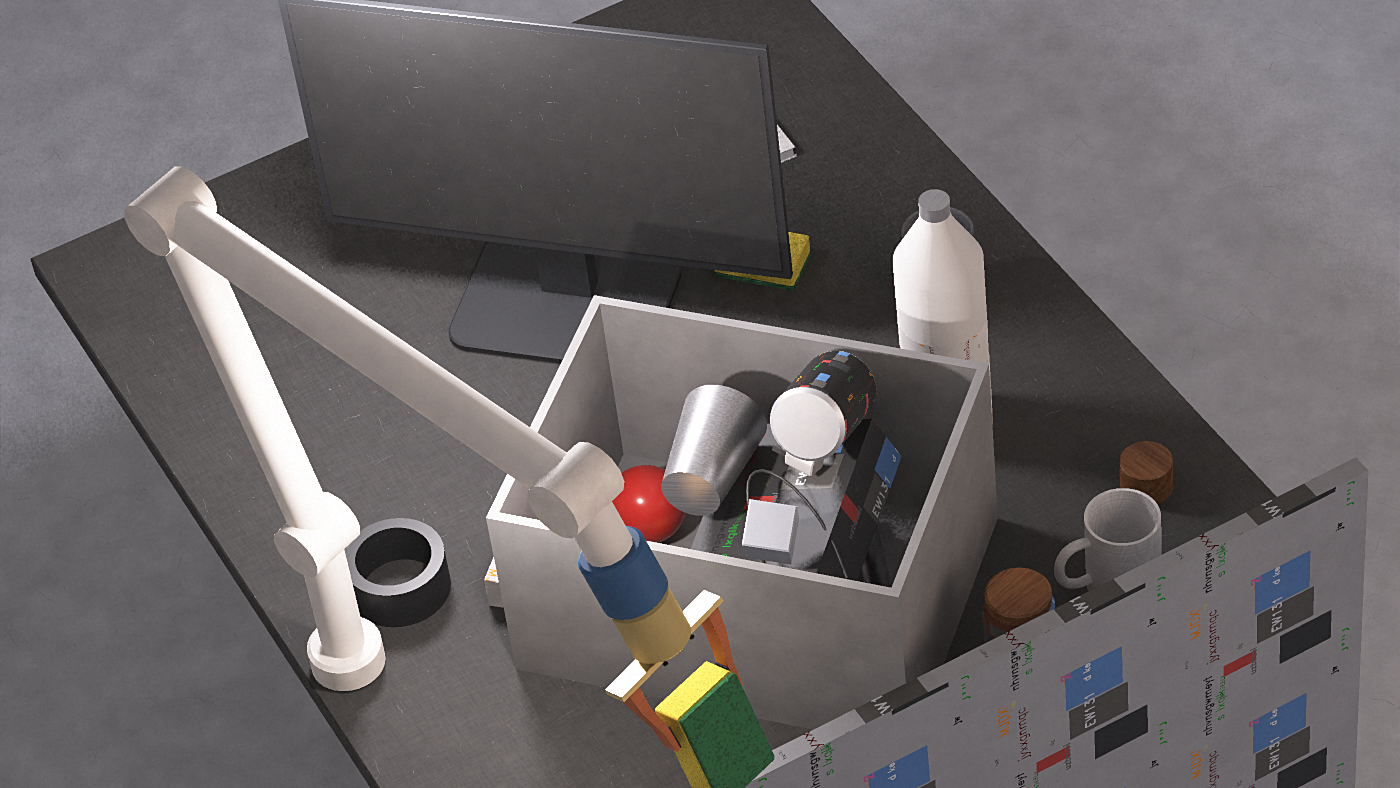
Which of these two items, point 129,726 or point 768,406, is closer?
point 768,406

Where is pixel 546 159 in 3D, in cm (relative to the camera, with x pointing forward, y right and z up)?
(402.0, -15.6, 23.8)

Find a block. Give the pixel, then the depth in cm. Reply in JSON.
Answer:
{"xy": [770, 531], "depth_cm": 366.3}

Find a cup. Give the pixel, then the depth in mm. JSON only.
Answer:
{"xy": [711, 447], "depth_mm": 3758}

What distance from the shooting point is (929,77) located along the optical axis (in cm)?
533.0

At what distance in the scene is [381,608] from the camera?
3.872m

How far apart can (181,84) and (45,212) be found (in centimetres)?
29.0

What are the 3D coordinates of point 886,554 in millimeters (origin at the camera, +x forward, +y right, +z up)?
(3893, 183, -158)

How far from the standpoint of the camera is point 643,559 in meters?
3.320

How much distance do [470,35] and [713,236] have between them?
33.1cm

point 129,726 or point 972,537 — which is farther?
point 129,726

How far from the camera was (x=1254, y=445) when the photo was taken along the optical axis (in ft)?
15.798

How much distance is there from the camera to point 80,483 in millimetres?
4955

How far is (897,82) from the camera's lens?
5.329 m

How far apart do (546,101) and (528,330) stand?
0.293 m

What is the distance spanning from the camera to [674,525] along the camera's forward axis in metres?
3.895

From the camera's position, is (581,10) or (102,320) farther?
(581,10)

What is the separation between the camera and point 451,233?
4.140 metres

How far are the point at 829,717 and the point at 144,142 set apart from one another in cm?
198.2
